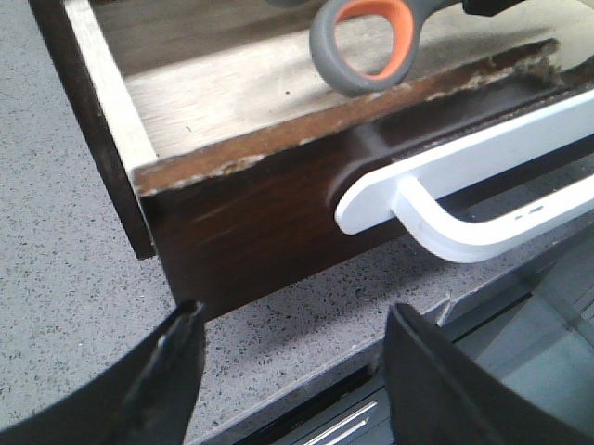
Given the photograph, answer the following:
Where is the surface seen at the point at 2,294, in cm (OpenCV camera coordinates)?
(-18.6, 5.7, 29.1)

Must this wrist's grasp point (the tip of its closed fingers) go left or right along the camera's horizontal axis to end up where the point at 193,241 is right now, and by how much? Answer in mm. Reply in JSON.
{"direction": "left", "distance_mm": 28}

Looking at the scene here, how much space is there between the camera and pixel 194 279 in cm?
13.6

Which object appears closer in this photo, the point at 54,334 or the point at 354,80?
the point at 354,80

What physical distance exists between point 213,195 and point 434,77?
2.89 inches

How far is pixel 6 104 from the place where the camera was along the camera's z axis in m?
0.410

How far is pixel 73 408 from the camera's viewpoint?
67 mm

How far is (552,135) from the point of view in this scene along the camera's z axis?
0.565 ft

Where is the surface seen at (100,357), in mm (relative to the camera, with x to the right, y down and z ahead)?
(-114, 89, 269)

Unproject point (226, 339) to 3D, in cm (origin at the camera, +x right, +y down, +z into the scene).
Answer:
(-4.3, 8.2, 27.7)

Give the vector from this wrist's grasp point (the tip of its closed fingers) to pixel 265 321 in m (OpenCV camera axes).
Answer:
(-0.019, 0.040, 0.169)

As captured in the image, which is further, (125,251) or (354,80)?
(125,251)

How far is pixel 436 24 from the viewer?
1.045 ft

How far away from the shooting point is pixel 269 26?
0.315 m

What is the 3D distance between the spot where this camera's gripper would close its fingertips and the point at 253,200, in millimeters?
37

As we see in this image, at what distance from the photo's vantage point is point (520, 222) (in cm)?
13.9

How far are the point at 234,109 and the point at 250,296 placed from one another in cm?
13.5

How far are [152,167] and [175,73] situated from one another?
18.5cm

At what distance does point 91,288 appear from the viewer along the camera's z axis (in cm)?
29.6

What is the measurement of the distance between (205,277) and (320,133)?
0.183 ft

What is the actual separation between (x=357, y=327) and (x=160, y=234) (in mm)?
192

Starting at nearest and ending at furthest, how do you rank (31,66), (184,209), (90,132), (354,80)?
(184,209)
(354,80)
(90,132)
(31,66)

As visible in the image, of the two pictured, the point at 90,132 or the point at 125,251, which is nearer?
the point at 90,132

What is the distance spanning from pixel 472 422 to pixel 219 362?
0.223 metres

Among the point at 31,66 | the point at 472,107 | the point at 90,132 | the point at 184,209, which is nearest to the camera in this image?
the point at 184,209

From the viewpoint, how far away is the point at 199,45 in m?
0.295

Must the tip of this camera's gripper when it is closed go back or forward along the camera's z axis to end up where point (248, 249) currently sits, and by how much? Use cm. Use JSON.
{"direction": "forward", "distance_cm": 2.3}
